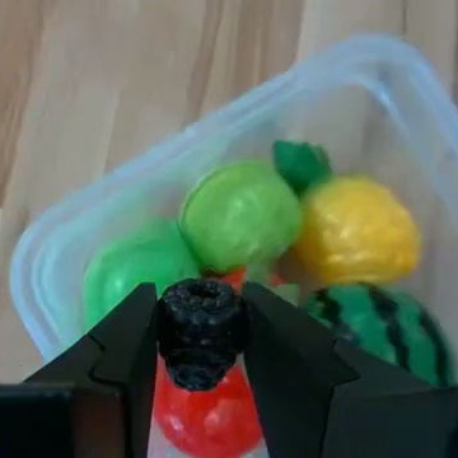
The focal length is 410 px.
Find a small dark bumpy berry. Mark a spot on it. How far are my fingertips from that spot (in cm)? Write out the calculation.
Where the fingertips would meet: at (206, 304), depth ≈ 11.0 cm
Small dark bumpy berry: at (204, 313), depth ≈ 9.3 cm
Ahead = object depth - fingertip depth = 9.3 - 11.0 = -1.7 cm
Right of the fingertips ≈ -0.2 cm
Down from the fingertips ≈ -0.1 cm
Straight-line distance = √(ahead² + right² + down²) = √((-1.7)² + (-0.2)² + (-0.1)²) = 1.7 cm
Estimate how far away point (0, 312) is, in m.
0.20
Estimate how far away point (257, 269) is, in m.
0.16
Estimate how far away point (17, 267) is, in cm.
20.1
